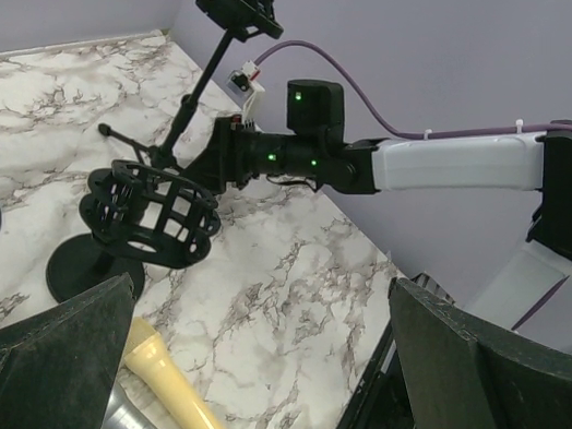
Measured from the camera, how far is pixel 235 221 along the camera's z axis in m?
0.69

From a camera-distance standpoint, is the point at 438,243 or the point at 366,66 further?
the point at 438,243

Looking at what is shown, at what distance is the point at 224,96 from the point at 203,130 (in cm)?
13.6

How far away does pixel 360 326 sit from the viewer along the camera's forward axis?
70.3 centimetres

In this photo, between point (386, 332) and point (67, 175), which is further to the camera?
point (386, 332)

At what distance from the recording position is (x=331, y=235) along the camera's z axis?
2.634 feet

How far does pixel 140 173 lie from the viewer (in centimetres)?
31.6

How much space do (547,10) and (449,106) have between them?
0.18 m

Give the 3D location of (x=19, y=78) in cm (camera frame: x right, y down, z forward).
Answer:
(-38.5, -19.6, 61.2)

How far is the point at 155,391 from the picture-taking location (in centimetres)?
43.7

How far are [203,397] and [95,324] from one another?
1.351ft

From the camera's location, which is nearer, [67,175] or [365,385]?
[67,175]

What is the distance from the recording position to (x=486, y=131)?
0.47 meters

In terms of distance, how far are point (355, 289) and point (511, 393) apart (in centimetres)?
69.0

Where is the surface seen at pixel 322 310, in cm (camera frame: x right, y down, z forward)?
(5.8, 15.3, 67.6)

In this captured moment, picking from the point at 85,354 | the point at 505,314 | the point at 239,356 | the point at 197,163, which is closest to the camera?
the point at 85,354

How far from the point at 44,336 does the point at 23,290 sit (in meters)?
0.42

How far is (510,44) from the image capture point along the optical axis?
2.160 ft

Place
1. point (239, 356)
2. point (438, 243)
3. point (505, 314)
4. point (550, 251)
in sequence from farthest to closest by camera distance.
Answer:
1. point (438, 243)
2. point (239, 356)
3. point (505, 314)
4. point (550, 251)

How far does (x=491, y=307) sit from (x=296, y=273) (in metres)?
0.30

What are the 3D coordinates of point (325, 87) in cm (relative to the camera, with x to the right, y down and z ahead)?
(4.7, -15.0, 51.7)

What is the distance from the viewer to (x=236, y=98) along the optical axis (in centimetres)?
91.0

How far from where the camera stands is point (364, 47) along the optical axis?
75.8 centimetres
